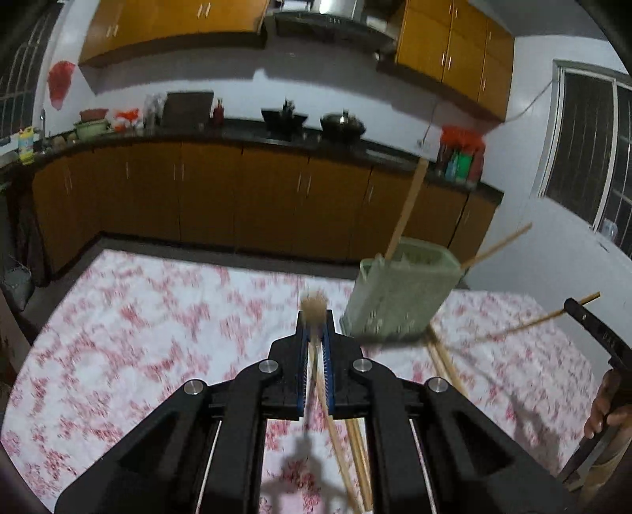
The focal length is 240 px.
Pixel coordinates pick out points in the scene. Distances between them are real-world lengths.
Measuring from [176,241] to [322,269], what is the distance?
1.029 m

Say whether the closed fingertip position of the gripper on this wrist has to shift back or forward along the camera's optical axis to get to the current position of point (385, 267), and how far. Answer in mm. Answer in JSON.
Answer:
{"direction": "forward", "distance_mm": 126}

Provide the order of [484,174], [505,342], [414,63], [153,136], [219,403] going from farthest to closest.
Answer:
1. [484,174]
2. [414,63]
3. [153,136]
4. [505,342]
5. [219,403]

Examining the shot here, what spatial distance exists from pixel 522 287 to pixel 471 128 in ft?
5.017

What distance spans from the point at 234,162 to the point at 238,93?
0.757 m

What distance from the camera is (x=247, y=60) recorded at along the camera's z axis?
53.30 inches

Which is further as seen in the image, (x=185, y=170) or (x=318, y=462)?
(x=185, y=170)

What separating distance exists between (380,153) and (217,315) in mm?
1899

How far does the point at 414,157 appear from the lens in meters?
1.880

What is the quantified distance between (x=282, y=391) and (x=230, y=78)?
6.692 ft

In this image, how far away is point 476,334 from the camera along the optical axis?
0.392 metres

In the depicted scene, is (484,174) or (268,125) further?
(484,174)

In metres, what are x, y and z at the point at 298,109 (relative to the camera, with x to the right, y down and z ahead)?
(-0.129, -1.120, 1.611)

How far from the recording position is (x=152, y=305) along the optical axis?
0.973 ft

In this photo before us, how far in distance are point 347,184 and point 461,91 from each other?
1223mm

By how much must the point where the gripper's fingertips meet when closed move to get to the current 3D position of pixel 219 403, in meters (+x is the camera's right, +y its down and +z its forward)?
(-0.031, 0.014, -0.065)

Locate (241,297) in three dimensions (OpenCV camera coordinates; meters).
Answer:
(-0.115, 0.064, 0.363)

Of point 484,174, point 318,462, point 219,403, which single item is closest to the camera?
point 219,403

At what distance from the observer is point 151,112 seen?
1.338 meters

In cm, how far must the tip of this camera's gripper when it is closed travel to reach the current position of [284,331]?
21.3

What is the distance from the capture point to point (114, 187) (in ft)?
3.869

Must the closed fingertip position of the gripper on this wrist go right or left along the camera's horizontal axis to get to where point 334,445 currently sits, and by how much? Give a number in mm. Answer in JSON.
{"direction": "right", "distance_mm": 20}

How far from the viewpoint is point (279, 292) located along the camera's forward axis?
0.394m

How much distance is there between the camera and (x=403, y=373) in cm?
29.6

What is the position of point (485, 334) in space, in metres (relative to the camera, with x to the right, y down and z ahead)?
(0.351, 0.161, 0.395)

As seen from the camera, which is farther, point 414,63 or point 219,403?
point 414,63

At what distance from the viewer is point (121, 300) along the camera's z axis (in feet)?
0.926
